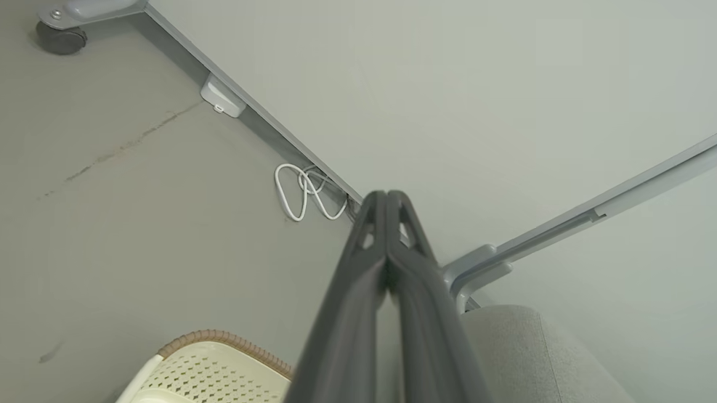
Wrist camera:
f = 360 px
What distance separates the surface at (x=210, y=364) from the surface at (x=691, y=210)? Looks like 99.0 cm.
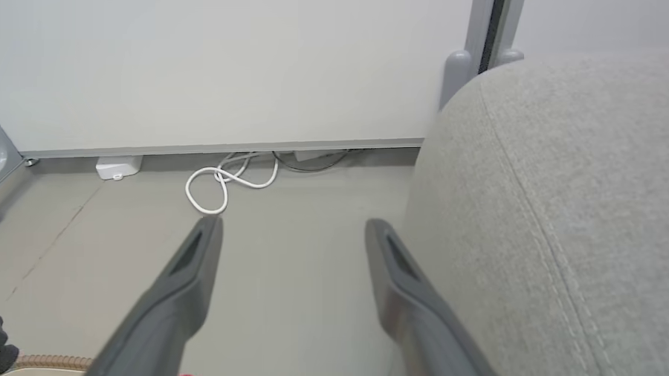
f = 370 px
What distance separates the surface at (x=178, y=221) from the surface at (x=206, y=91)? Looks like 25.6 cm.
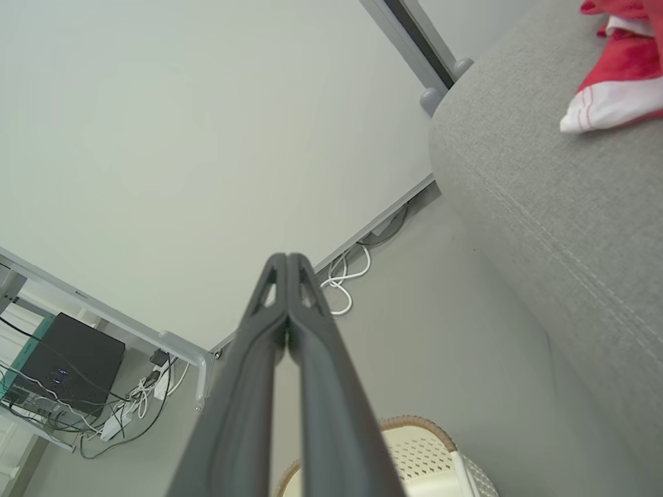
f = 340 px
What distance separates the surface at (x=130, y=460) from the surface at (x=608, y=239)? Looks like 155.7 cm.
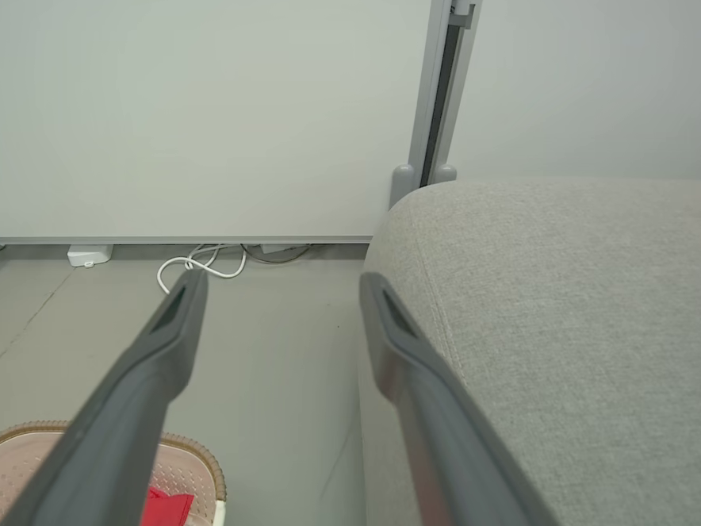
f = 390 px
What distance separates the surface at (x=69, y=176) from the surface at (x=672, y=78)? Looks like 110.6 cm.
